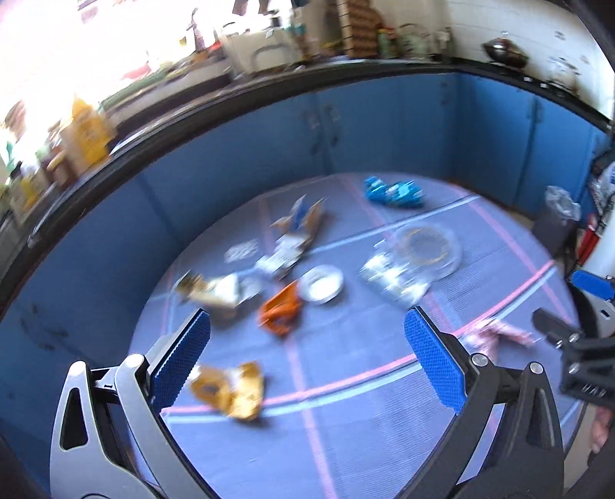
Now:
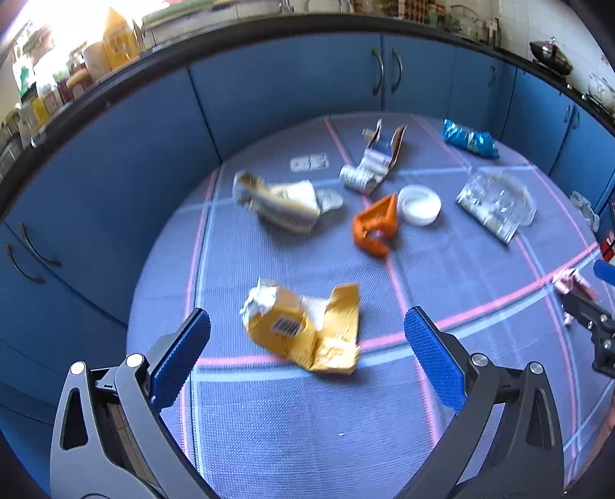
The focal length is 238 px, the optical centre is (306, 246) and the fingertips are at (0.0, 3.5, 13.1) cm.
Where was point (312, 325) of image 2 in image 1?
[229, 388]
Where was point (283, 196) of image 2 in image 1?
[213, 292]
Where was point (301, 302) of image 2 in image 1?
[223, 373]
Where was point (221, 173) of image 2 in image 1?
[178, 265]
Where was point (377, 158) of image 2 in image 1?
[290, 243]
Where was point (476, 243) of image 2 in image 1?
[374, 313]
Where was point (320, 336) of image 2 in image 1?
[234, 395]
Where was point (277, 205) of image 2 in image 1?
[206, 301]
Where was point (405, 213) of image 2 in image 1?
[306, 295]
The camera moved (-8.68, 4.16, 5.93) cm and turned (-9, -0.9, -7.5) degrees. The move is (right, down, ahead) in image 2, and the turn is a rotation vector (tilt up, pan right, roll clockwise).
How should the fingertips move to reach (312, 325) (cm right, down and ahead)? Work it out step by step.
In image 1: (229, 388)
Lens distortion: too large to triangulate
Estimated depth: about 13.7 cm
Right of the camera: about 0.3 cm
Down from the camera: about 4.7 cm
Offset = (right, down, depth) - fingertips = (0.3, 4.7, 13.7) - (0.0, 3.5, 13.1) = (0.3, 1.2, 0.6) cm
If I closed now, would that point be between the fingertips? maybe
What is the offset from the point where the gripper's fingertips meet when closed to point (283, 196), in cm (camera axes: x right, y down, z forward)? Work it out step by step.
In image 1: (213, 292)
Lens distortion: too large to triangulate
Estimated depth: about 20.4 cm
Right of the camera = (x - centre x) * depth / focal length = (283 - 306) * 20.4 / 238 = -2.0 cm
Down from the camera = (y - centre y) * depth / focal length = (196 - 246) * 20.4 / 238 = -4.3 cm
Offset = (right, down, depth) - fingertips = (-2.0, -4.3, 20.4) - (0.0, 3.5, 13.1) = (-2.0, -7.8, 7.3) cm
If I closed now, would that point be between the fingertips? no
